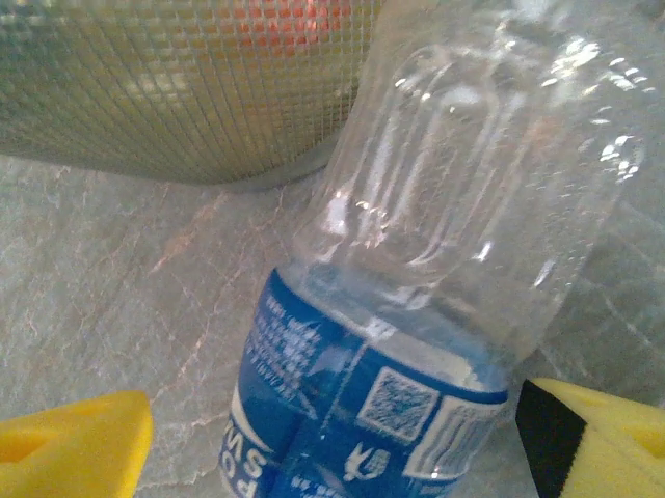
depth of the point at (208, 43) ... 0.08 metres
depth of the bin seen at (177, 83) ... 0.09 metres
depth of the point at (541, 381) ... 0.09 metres
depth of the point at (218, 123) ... 0.11 metres
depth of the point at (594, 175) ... 0.11 metres
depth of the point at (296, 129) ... 0.12 metres
